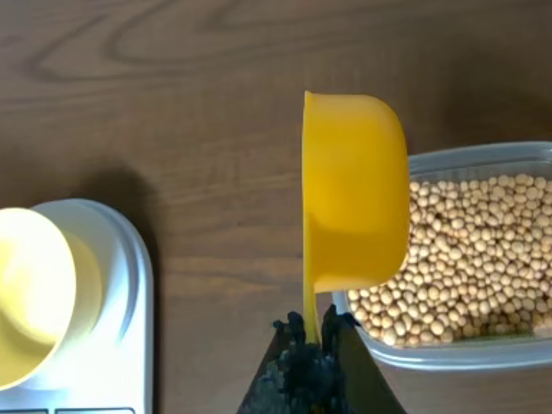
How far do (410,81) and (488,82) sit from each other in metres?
0.058

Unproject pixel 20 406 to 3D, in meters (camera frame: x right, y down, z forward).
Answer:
(-0.193, 0.151, 0.368)

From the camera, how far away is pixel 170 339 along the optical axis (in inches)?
14.48

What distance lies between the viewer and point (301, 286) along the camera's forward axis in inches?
13.65

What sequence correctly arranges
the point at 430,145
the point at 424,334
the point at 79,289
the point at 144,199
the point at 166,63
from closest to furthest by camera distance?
1. the point at 424,334
2. the point at 79,289
3. the point at 430,145
4. the point at 144,199
5. the point at 166,63

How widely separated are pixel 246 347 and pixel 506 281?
0.612 feet

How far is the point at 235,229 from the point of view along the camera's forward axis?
37.3 cm

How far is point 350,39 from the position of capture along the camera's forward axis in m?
0.383

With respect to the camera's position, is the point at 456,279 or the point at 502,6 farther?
the point at 502,6

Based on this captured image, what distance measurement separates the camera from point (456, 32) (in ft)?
1.172

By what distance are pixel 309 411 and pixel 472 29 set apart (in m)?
0.366

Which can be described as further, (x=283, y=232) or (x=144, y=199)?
(x=144, y=199)

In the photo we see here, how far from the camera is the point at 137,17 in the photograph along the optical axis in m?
0.454

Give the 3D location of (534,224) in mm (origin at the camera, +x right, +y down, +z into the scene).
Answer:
(156, 11, 273)

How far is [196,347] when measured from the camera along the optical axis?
1.183 feet

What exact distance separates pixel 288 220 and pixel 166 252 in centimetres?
10.5

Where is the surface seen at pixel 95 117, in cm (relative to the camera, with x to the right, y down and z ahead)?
(-16.7, -8.4, 44.0)

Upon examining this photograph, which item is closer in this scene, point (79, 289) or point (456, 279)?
point (456, 279)

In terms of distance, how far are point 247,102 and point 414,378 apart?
9.84 inches

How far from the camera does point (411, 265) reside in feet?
0.884

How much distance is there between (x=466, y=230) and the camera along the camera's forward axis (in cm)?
27.3

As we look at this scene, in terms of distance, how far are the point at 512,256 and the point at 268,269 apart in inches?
6.74

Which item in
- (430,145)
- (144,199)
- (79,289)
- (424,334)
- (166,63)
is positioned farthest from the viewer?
(166,63)
